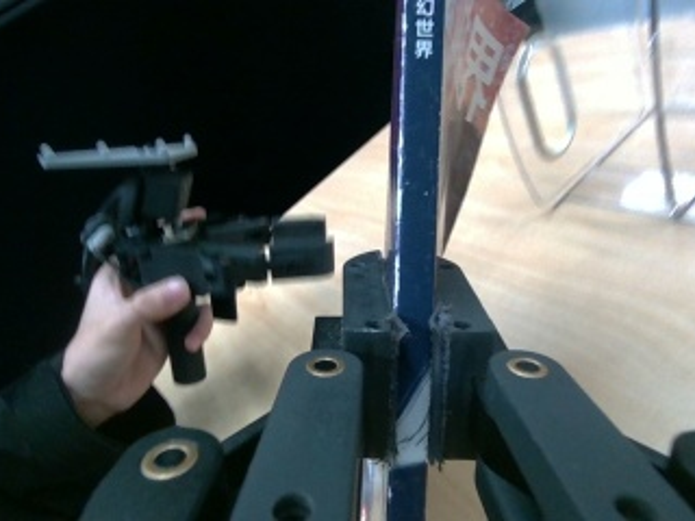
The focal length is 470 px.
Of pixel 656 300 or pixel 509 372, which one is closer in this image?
pixel 509 372

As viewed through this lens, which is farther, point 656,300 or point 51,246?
point 51,246

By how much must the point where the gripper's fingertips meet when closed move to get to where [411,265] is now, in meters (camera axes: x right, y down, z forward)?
(0.001, -0.005, -0.029)

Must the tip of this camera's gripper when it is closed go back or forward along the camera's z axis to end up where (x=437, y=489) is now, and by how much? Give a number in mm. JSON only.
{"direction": "forward", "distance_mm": 120}

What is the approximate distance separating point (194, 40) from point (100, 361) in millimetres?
1190

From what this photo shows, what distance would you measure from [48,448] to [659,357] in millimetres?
355

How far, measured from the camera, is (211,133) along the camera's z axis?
134.8cm

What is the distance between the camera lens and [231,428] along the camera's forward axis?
347 mm

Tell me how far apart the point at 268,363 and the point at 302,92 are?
1256mm

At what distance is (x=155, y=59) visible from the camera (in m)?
1.209

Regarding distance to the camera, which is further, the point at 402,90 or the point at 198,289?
the point at 198,289

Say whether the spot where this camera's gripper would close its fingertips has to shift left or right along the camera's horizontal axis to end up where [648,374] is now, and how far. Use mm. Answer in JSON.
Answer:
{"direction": "right", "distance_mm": 130}

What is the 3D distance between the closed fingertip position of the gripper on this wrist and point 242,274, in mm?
180

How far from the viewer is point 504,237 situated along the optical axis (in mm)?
342

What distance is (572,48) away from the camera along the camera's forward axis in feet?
1.686

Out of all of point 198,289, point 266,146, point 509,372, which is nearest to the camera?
point 509,372

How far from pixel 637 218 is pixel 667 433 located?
145mm

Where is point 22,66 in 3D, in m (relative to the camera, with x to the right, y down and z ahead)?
(-0.709, -0.425, 1.035)

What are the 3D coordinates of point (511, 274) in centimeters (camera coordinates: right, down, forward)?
(10.9, 0.9, 31.2)

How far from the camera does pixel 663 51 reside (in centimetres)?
41.8

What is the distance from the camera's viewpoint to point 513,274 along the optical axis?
1.022 feet

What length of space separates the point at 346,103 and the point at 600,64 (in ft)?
3.899

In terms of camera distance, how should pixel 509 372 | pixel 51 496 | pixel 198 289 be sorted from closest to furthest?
pixel 509 372, pixel 198 289, pixel 51 496

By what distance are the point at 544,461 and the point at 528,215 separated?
316 mm

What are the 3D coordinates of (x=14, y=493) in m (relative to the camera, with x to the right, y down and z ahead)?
(-0.218, 0.153, 0.310)

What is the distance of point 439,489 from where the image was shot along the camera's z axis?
0.759 feet

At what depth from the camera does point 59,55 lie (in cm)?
107.4
